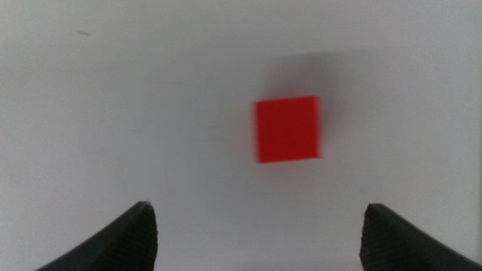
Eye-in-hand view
you're the gripper. is the red cube less than 20 centimetres from your fingertips? Answer yes or no. Answer: Yes.
